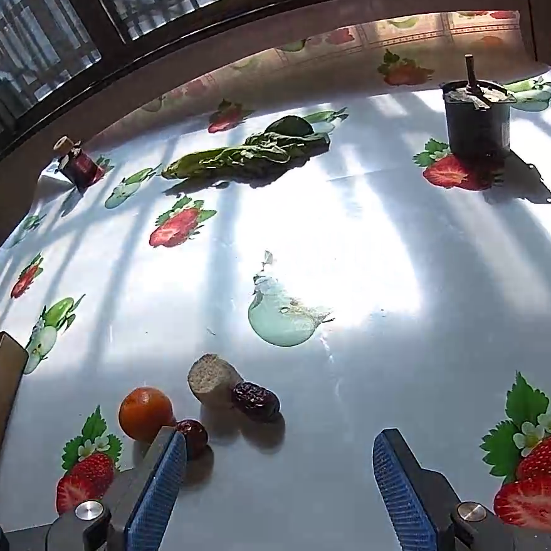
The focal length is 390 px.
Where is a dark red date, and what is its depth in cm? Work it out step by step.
Location: (256, 400)
Opposite edges: (231, 390), (279, 413)
Span in pixels = √((279 - 231)² + (413 - 390)²) = 53 px
Physical span ≈ 2.7 cm
Depth = focal length × physical span / span in pixels = 390 × 2.7 / 53 = 19.9 cm
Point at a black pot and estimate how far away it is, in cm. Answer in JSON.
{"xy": [477, 117], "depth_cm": 22.9}
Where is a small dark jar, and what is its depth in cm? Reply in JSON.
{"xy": [81, 165], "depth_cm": 55.1}
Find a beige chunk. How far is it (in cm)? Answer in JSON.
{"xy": [213, 380], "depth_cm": 19.9}
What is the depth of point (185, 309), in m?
0.27
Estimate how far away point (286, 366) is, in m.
0.21
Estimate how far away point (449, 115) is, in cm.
25.1
